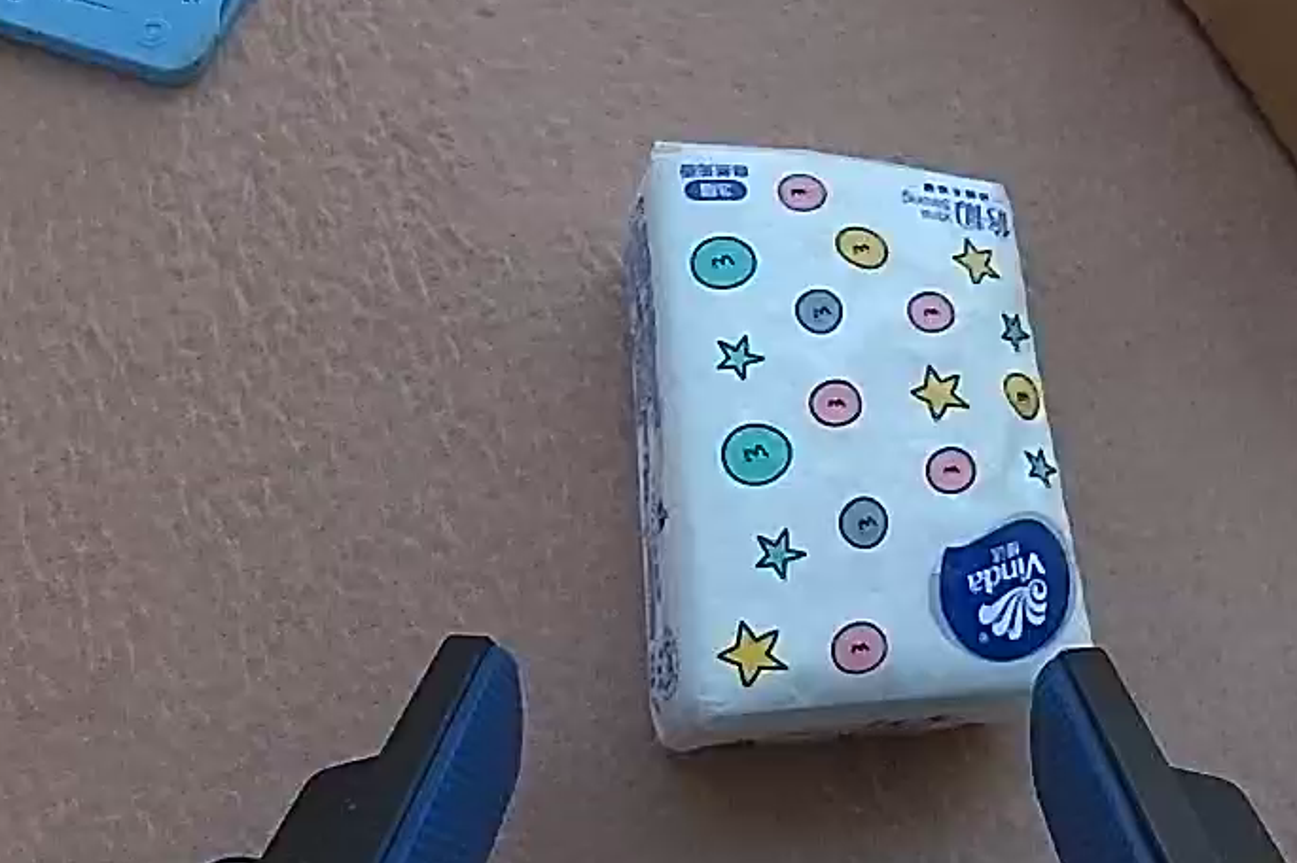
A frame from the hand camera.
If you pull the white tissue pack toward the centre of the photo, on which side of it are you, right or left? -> Left
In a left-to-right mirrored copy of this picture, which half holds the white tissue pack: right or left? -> Left
